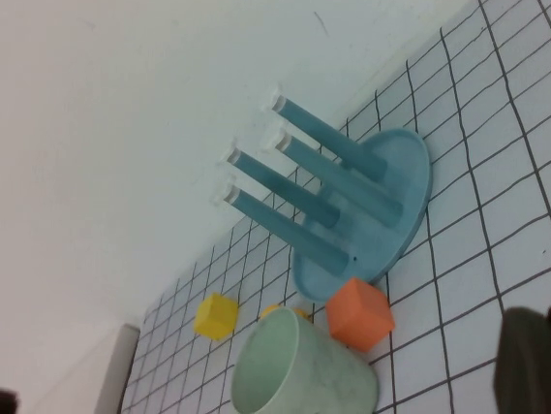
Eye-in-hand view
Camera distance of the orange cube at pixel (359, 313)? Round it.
0.41 m.
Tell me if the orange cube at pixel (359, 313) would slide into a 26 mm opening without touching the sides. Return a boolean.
False
